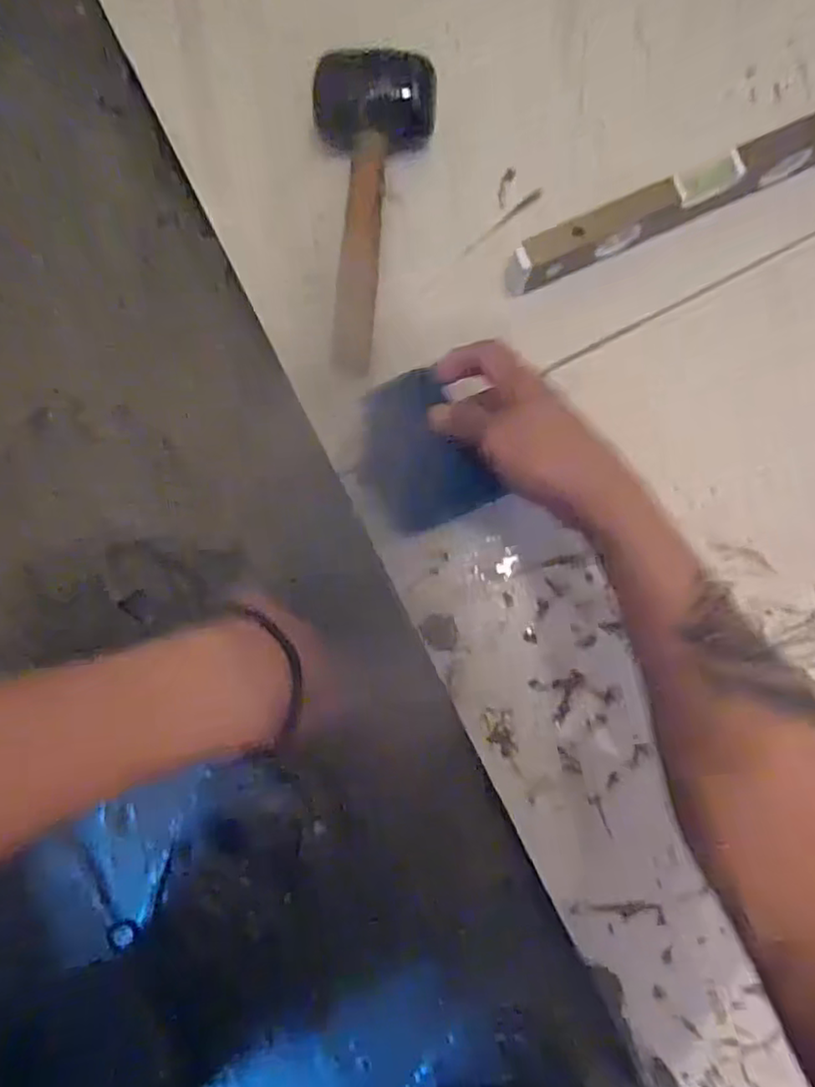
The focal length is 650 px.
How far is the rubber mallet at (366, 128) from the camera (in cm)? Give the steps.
Opposite edges: (364, 49), (364, 377)
Physical size ≈ 25.5 cm
Size in pixels = 377 − 49 = 328 px
Distance = focal length × physical size ÷ size in pixels = 650 × 25.5 ÷ 328 = 50.5 cm
